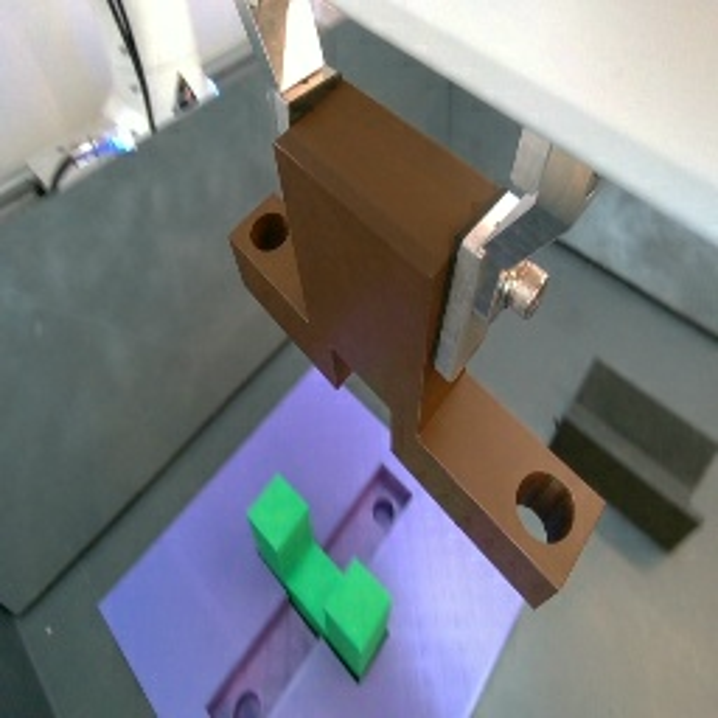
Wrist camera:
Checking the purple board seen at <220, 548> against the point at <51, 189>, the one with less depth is the purple board seen at <220, 548>.
